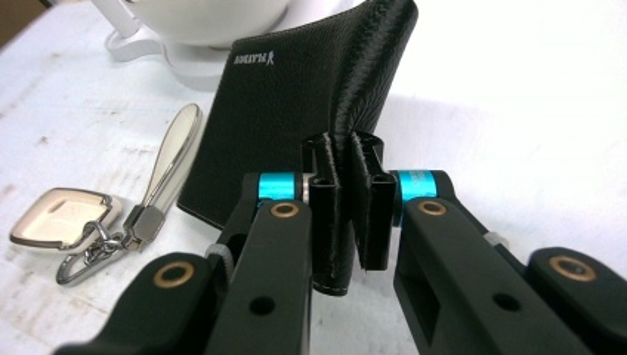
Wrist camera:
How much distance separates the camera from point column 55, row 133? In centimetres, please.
28.2 cm

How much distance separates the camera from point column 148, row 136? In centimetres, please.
23.2 cm

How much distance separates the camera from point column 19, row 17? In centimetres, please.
155.2 cm

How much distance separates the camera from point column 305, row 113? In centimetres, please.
13.2 cm

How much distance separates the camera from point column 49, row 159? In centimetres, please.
26.2 cm

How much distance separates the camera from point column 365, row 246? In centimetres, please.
9.1 cm

